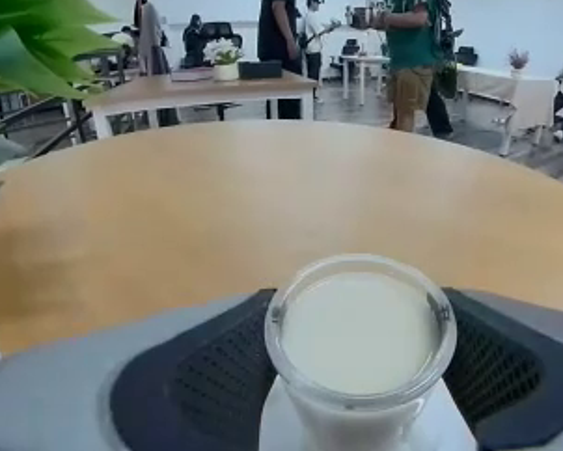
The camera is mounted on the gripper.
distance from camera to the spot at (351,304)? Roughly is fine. 9 cm
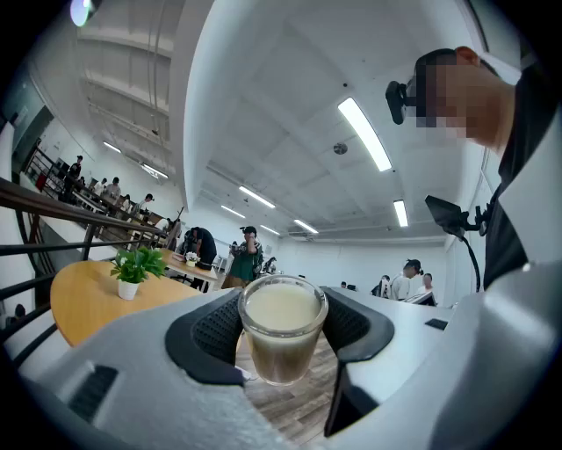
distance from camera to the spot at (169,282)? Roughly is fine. 82 cm
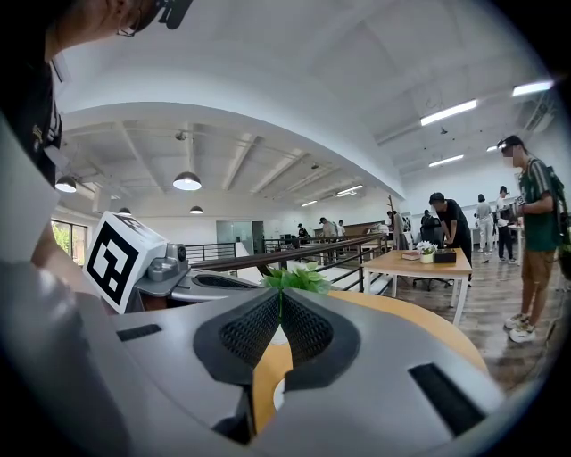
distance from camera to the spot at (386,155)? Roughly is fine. 340 cm
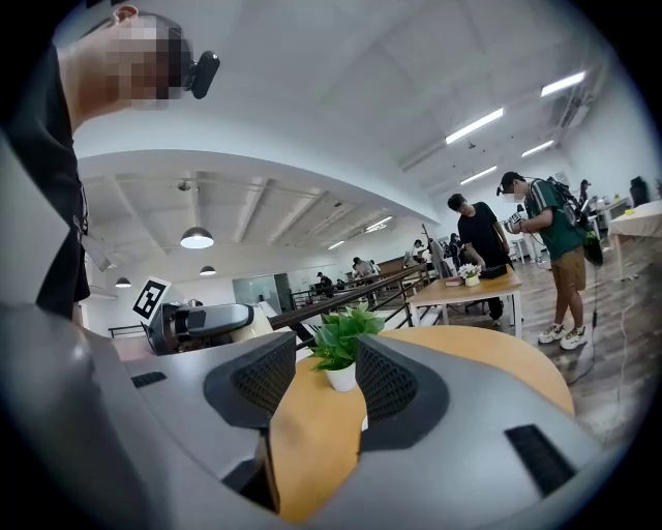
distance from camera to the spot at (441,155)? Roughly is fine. 307 cm
